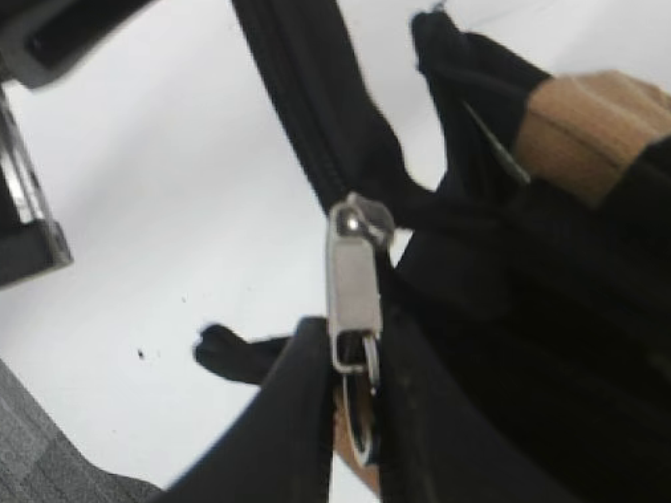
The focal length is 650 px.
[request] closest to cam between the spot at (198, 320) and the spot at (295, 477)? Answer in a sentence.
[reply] When the spot at (198, 320) and the spot at (295, 477) are compared by distance to the camera, the closer is the spot at (295, 477).
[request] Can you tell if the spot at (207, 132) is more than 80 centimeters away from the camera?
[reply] no
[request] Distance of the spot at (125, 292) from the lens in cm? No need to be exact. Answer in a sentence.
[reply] The spot at (125, 292) is at a depth of 41 centimeters.
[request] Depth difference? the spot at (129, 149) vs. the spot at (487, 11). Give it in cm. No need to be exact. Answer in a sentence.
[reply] Along the optical axis, the spot at (129, 149) is offset behind the spot at (487, 11) by 8 centimeters.
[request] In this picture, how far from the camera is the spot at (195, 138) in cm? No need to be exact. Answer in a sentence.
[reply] The camera depth at the spot at (195, 138) is 40 centimeters.
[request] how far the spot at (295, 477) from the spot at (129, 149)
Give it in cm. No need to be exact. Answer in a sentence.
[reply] Measured point to point, the spot at (295, 477) and the spot at (129, 149) are 38 centimeters apart.
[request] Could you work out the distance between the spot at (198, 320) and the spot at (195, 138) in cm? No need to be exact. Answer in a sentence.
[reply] Taking depth into account, the spot at (198, 320) and the spot at (195, 138) are 11 centimeters apart.
